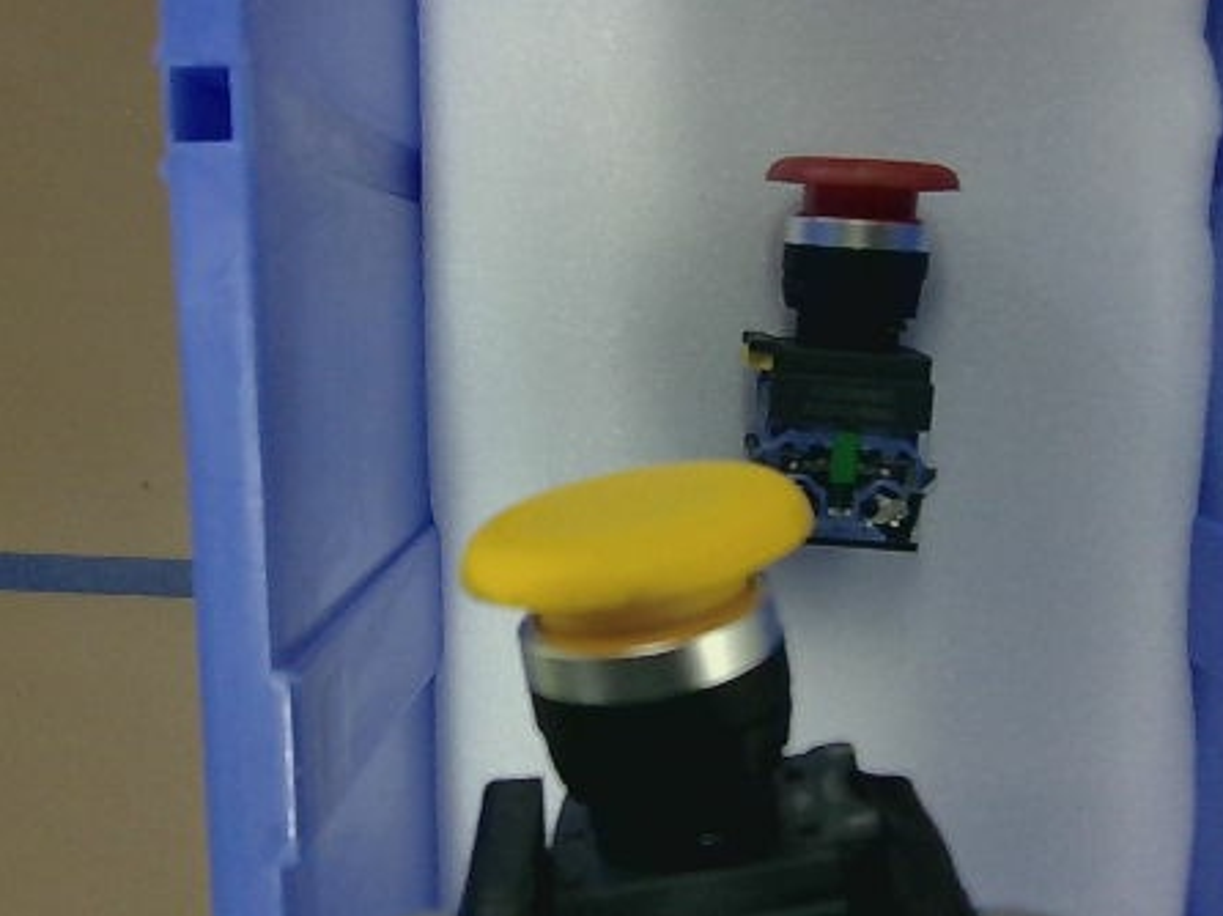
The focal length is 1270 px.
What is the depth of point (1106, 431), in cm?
28.0
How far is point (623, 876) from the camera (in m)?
0.138
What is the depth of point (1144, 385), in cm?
27.8
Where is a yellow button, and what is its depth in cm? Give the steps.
Position in the image: (623, 555)
Edges: (461, 573), (807, 532)
Apparent span = √((807 − 461)² + (573 − 532)²) = 348 px
Physical span ≈ 4.1 cm
Distance from the camera = focal length × physical span ÷ apparent span = 1270 × 4.1 ÷ 348 = 15.0 cm
